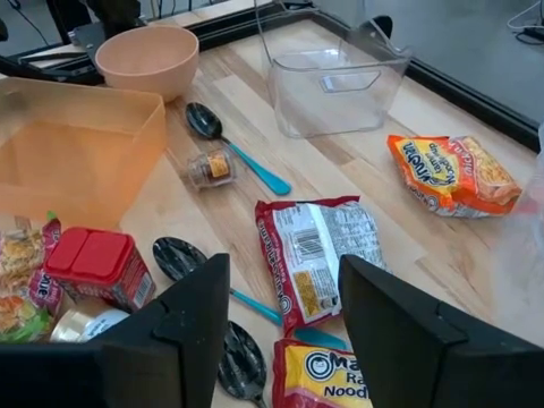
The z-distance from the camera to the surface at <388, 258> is 38.1 centimeters.
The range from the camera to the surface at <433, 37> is 266.8 centimeters.
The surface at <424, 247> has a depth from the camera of 39.1 centimeters.
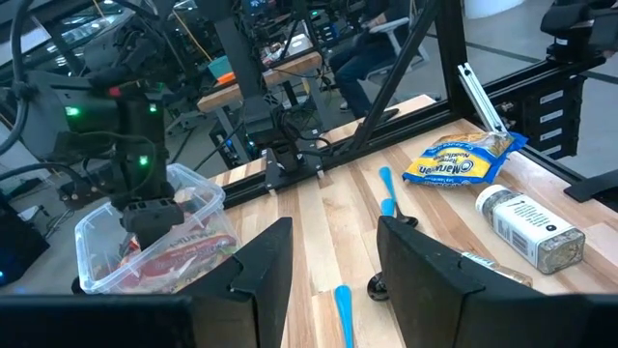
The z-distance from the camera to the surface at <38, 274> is 273.9 centimeters.
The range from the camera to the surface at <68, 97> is 28.7 centimeters.
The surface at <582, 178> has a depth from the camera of 39.9 centimeters.
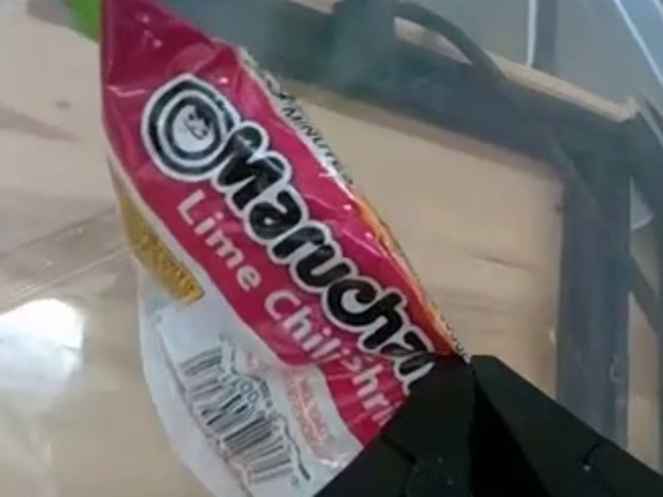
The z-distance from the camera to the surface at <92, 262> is 21.8 centimeters.
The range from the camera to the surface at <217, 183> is 11.3 centimeters.
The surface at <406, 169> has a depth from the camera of 26.4 centimeters.
